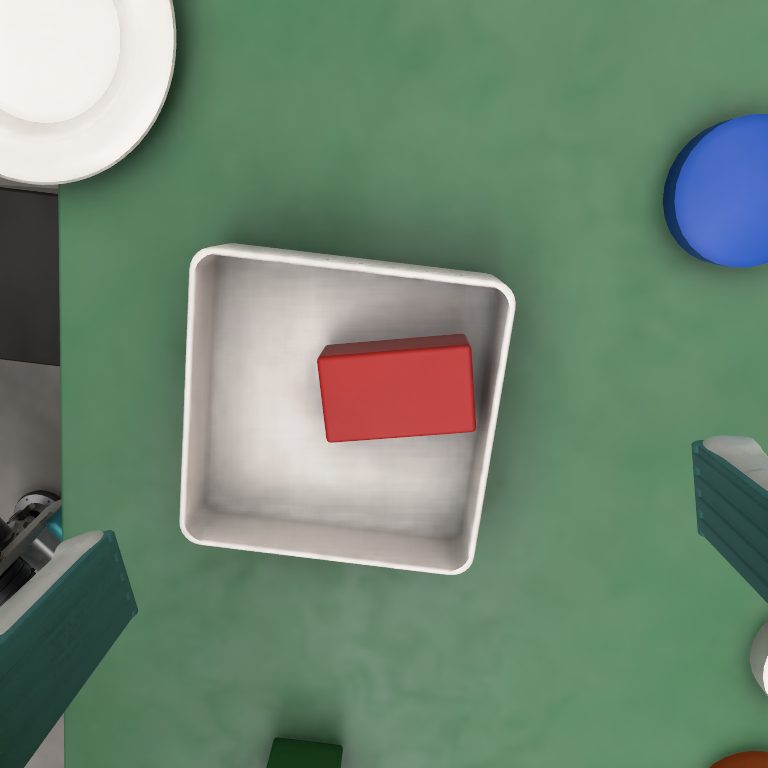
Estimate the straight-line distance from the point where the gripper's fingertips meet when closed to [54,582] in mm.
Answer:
80

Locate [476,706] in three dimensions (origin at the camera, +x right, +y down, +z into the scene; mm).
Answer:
(49, 170, 352)

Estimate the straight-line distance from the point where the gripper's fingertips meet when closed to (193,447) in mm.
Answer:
149

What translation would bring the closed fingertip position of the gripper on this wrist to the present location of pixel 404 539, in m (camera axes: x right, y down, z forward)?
(0.006, 0.037, 0.146)

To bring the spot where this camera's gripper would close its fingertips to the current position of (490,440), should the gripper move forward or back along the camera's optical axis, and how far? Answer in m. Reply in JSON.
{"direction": "forward", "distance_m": 0.108}

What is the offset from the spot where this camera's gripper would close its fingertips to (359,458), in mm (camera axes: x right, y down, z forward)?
(-16, -1, 147)

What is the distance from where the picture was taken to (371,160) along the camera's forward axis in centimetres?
28.4

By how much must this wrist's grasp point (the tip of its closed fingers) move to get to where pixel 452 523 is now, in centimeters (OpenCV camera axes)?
(2.9, 3.1, 15.3)

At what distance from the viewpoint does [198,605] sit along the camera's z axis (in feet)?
1.123

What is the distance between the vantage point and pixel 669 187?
0.277 metres

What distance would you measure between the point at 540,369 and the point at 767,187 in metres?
0.115

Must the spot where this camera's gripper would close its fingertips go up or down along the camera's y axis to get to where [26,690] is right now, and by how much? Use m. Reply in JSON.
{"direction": "down", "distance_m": 0.024}

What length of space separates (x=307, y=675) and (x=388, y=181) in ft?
0.829

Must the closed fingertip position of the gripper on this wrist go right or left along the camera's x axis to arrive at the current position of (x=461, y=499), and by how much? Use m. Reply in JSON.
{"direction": "right", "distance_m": 0.033}

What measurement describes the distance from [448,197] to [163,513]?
8.02 inches

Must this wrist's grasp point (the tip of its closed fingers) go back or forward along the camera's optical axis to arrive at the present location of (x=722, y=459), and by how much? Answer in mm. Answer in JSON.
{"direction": "back", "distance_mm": 22}

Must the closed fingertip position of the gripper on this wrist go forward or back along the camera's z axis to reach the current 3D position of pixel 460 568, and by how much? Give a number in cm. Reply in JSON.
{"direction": "forward", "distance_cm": 12.3}

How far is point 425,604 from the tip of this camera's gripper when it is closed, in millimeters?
186

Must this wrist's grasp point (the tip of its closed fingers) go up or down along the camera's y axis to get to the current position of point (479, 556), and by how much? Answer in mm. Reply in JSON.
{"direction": "down", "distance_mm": 49}

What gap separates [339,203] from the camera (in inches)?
11.39
